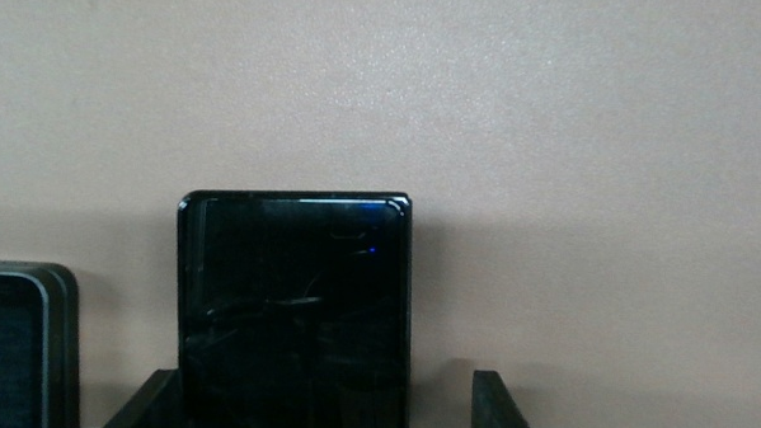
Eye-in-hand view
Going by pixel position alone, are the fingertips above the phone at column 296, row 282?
Nope.
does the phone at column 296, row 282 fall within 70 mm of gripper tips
Yep.
